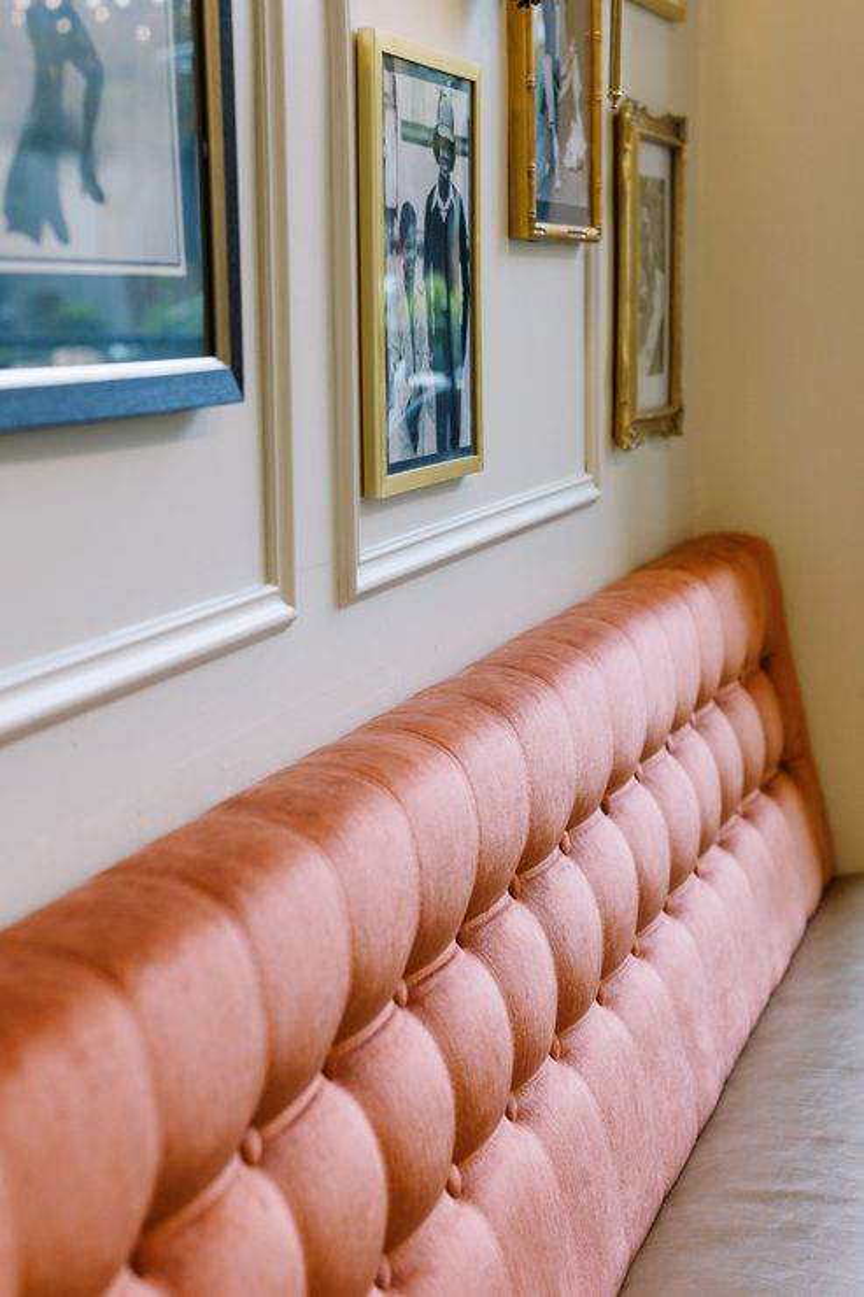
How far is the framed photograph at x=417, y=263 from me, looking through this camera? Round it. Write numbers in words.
two hundred twenty centimetres
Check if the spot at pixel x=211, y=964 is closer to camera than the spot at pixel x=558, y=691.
yes
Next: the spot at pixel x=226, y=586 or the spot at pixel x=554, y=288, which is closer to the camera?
the spot at pixel x=226, y=586
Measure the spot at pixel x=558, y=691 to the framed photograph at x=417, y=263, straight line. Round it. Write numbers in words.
thirty-eight centimetres
